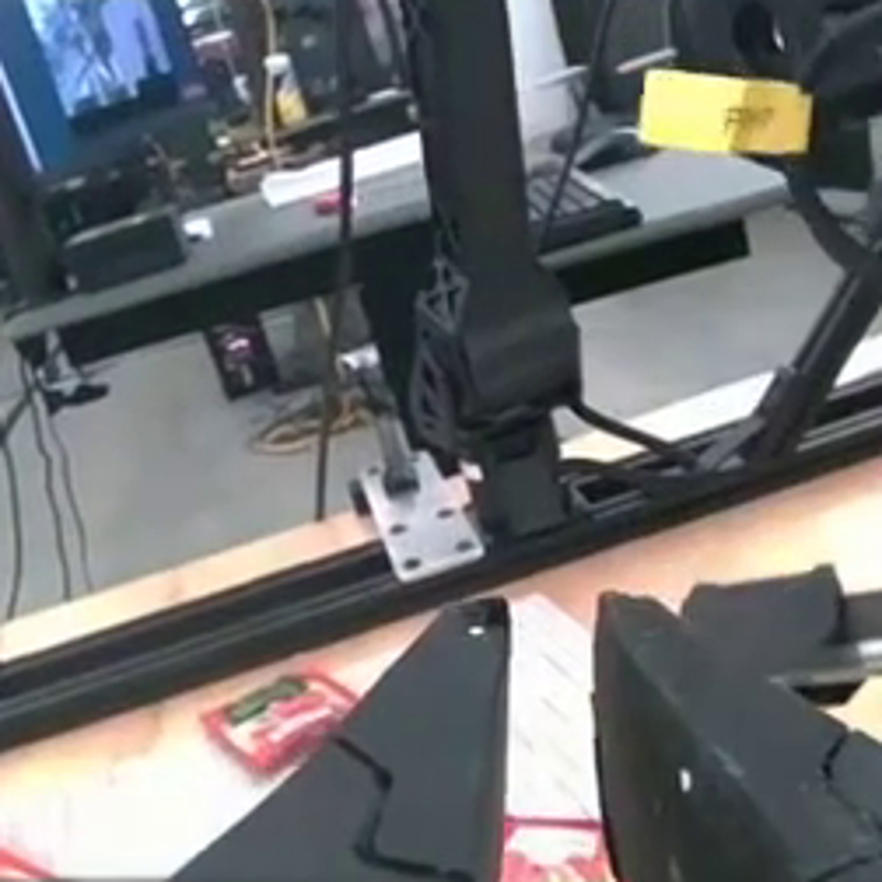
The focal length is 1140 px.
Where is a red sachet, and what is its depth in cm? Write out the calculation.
Pixel: (274, 726)
Endpoints: (229, 749), (348, 690)
Size in pixels = √((348 - 229)² + (749 - 690)²) = 133 px
Actual size ≈ 6.3 cm
Distance from the camera = focal length · actual size / size in pixels = 1140 · 6.3 / 133 = 54.0 cm
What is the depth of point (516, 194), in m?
0.559
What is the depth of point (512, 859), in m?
0.408
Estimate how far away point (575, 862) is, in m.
0.398
